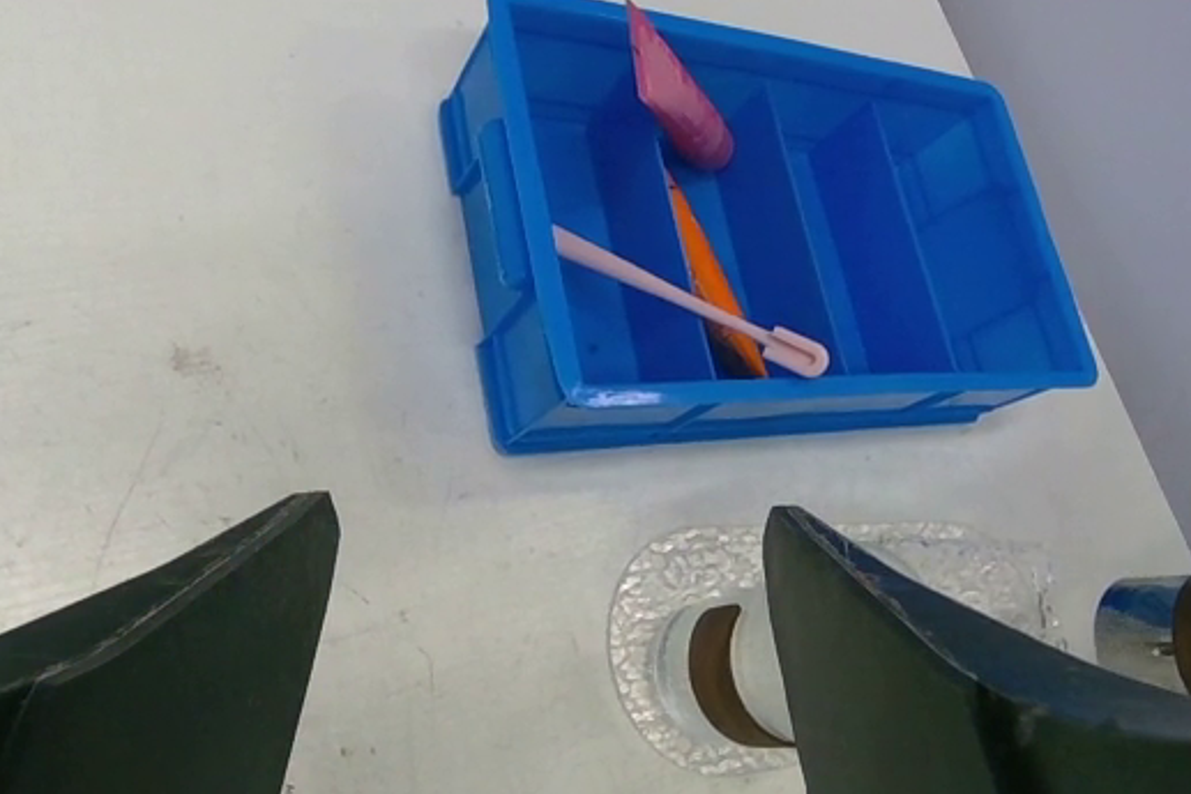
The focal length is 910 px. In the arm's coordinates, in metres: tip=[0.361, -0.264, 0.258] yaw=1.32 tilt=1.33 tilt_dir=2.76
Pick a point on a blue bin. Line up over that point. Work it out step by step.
Blue bin: pixel (874, 224)
Spot straight below the gripper: (274, 679)
Gap right in the image ≈ 0.296 m
Gap up in the image ≈ 0.273 m
Image right, in the arm's axes = (cos(yaw), sin(yaw)) = (cos(1.32), sin(1.32)) = (0.248, 0.969)
Image up, in the arm's axes = (-sin(yaw), cos(yaw)) = (-0.969, 0.248)
Move = gap right × image right + gap up × image up = 0.296 × (0.248, 0.969) + 0.273 × (-0.969, 0.248) = (-0.191, 0.355) m
Target = tip + move = (0.361, -0.264) + (-0.191, 0.355) = (0.170, 0.091) m
Length of the move = √((-0.191)² + 0.355²) = 0.403 m
Lined up before the move (within 0.02 m)? 0.403 ≥ 0.02, so no
